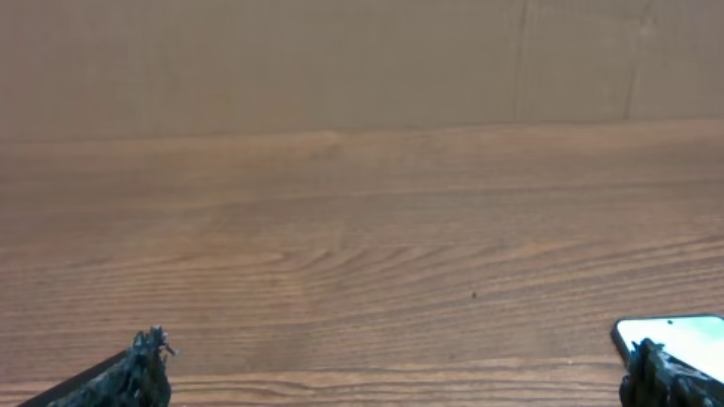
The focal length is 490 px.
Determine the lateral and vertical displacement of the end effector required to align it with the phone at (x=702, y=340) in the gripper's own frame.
right 18.7 cm, then down 13.9 cm
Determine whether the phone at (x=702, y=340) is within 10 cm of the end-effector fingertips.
no
